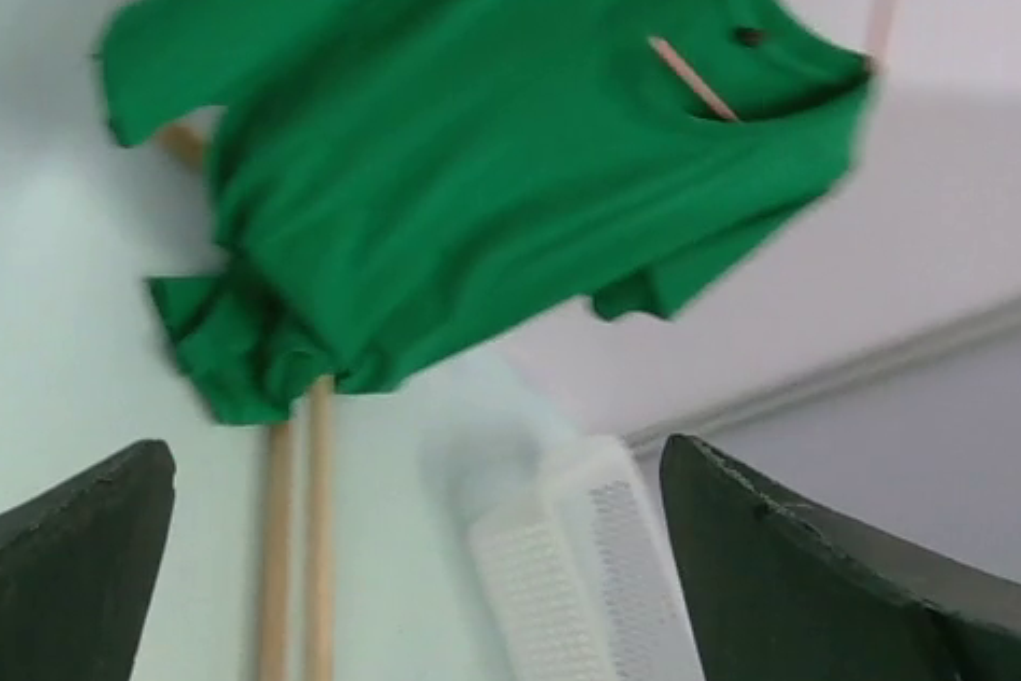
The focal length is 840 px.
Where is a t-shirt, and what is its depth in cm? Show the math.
Position in the image: (457, 147)
Opposite edges: (210, 170), (791, 15)
Apparent span = √((791 - 210)² + (170 - 15)²) = 601 px
True span ≈ 34.0 cm
Depth = focal length × true span / apparent span = 840 × 34.0 / 601 = 47.5 cm
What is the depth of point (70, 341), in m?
0.48
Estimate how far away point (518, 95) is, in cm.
45.9
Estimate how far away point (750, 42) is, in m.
0.46
